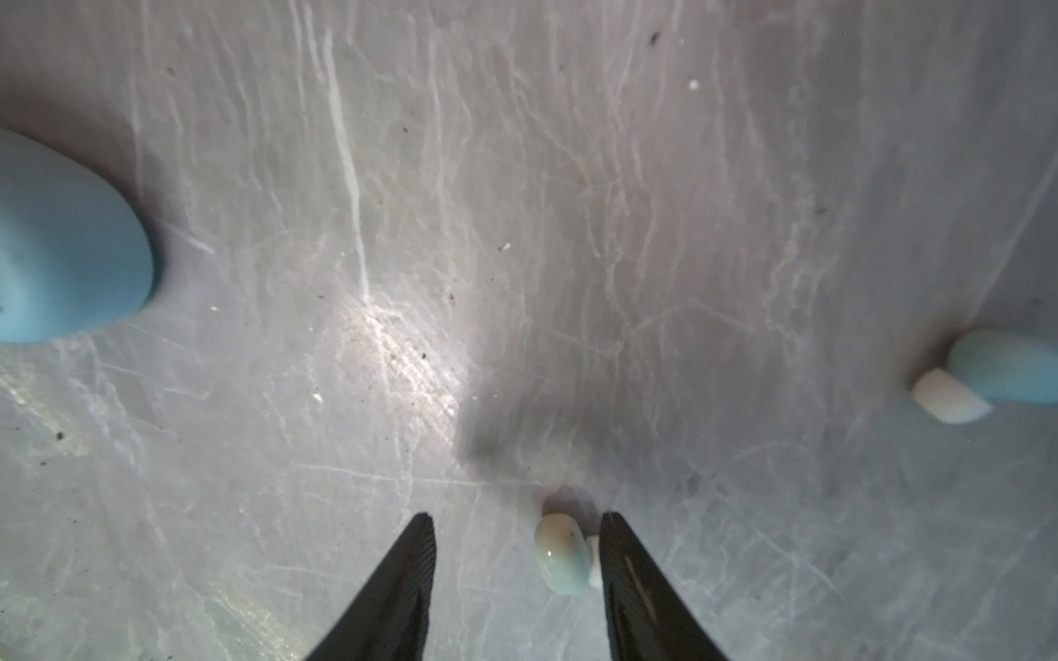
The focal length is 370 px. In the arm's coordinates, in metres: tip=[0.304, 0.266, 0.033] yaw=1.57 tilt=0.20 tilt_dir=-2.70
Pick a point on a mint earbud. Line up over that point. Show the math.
Mint earbud: pixel (562, 558)
Spot straight below the gripper: (518, 478)
Error right in the picture: about 0.013 m
Error up in the picture: about -0.015 m
Picture right, in the arm's axes = (cos(yaw), sin(yaw)) = (cos(1.57), sin(1.57)) = (0.001, 1.000)
Picture up, in the arm's axes = (-sin(yaw), cos(yaw)) = (-1.000, 0.001)
Move = error right * picture right + error up * picture up = 0.013 * (0.001, 1.000) + (-0.015) * (-1.000, 0.001) = (0.015, 0.013) m
New position = tip + move = (0.304, 0.266) + (0.015, 0.013) = (0.319, 0.279) m
Length of the move = sqrt(0.015^2 + 0.013^2) = 0.01985 m
Lined up already (within 0.02 m)? 0.01985 < 0.02, so yes
